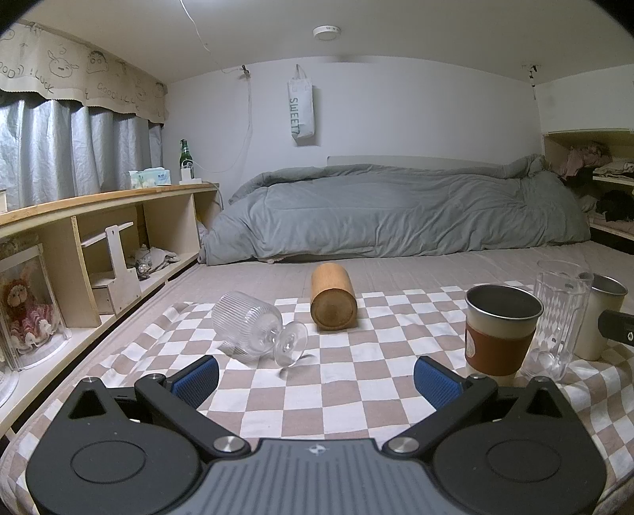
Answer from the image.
Locate a checked cloth and estimate the distance from the camera (inches). (Use "skip" if it's out of view.)
=> column 349, row 380, 12.7 inches
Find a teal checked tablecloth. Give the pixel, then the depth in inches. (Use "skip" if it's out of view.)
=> skip
Find the wooden cup and give the pixel. (Use "skip" if it's out of view.)
=> column 332, row 297
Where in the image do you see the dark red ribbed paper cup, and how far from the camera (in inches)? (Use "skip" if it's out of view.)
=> skip
